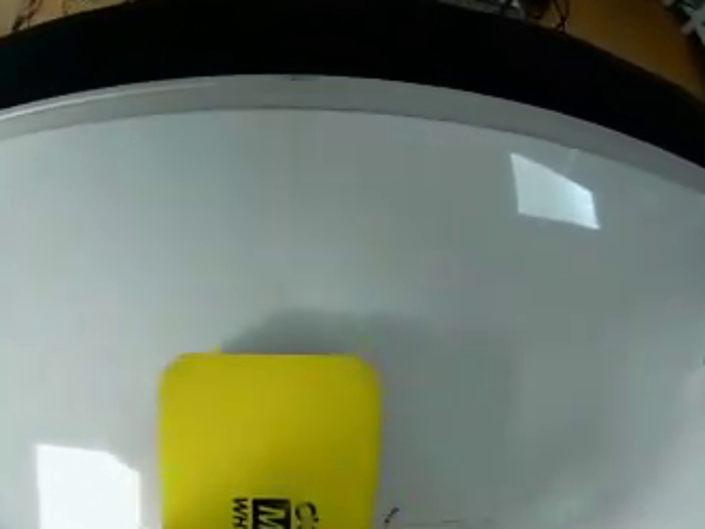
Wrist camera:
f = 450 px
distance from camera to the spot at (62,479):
11cm
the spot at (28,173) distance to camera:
13cm
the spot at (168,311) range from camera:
13cm
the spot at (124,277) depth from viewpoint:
13cm
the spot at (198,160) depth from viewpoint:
14cm
